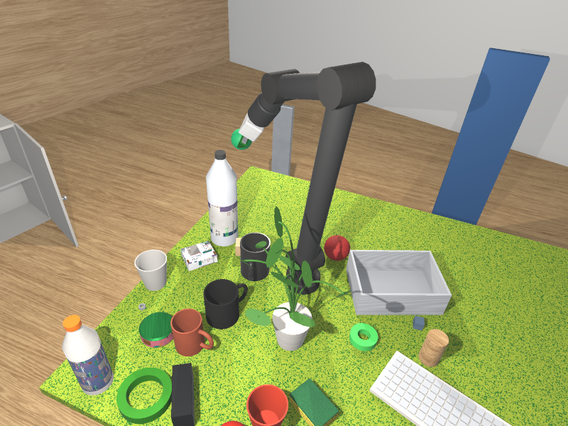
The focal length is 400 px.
What's the spatial distance between the block near (182,395) and the mug near (250,246)?
A. 0.217 m B. 0.462 m
Answer:
B. 0.462 m
Determine the distance from the cup near (150,263) to point (162,228).
A. 0.560 m B. 1.442 m C. 0.899 m
Answer:
B. 1.442 m
Can you tell how far the cup near (150,263) is from the camera?
A. 0.605 m B. 1.117 m C. 0.328 m D. 2.063 m
Answer:
B. 1.117 m
Tell me the distance between point (353,238) and point (325,378).
A. 0.515 m B. 0.134 m C. 0.210 m D. 0.329 m
Answer:
A. 0.515 m
Which one is farther, camera-wise: the block near (182,395) or the mug near (250,246)?
A. the block B. the mug
Answer:
B. the mug
